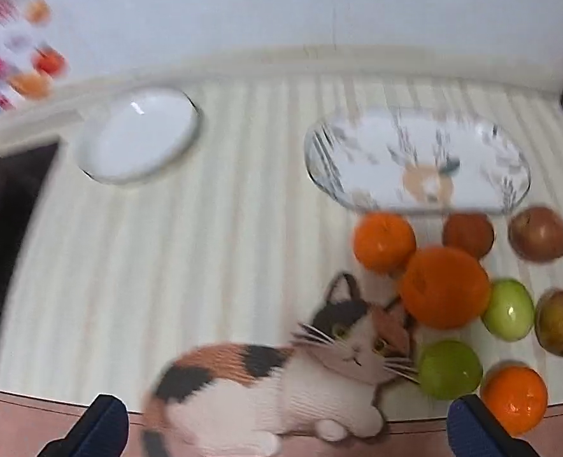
greater camera distance (the spot at (441,391), the spot at (295,386)) ... The spot at (295,386).
sensor-to-large orange @ (444,287) distance ... 302 mm.
range to the spot at (46,395) ... 345 mm.
the green apple @ (450,370)–the spot at (290,28) distance ... 451 mm.
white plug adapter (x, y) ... White plug adapter not visible.
closest to lens, the empty oval patterned plate @ (417,163) or the spot at (348,412) ... The spot at (348,412).
